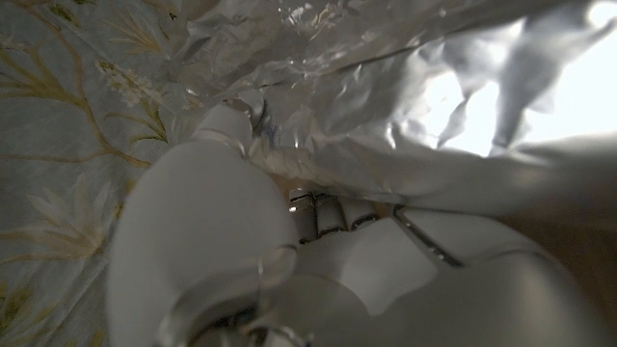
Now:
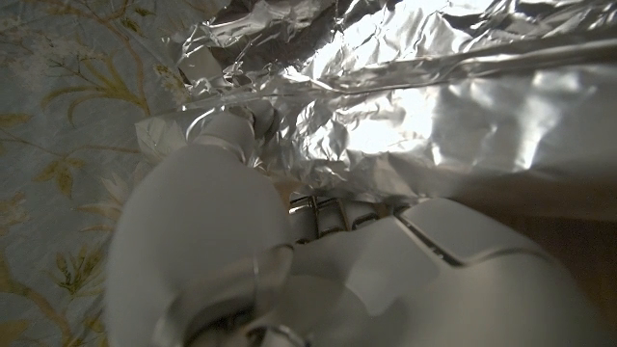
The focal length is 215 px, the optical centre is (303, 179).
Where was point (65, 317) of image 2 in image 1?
out of view
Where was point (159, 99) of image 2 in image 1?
[105, 100]
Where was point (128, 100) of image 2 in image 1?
[63, 100]
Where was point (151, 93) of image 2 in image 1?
[94, 92]
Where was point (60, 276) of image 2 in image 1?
out of view
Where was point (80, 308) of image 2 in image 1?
out of view
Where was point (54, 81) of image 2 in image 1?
out of view
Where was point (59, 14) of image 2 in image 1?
out of view
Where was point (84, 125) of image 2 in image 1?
out of view
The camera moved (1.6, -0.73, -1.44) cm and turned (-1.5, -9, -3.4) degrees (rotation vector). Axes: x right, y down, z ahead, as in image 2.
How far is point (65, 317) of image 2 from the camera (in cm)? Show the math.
Same point in image 1: out of view, so can't triangulate
Depth ≈ 28.8 cm
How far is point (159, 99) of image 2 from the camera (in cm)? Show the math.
Same point in image 1: (105, 100)
Lens distortion: small, but non-square pixels can throw off triangulation
Depth ≈ 42.2 cm
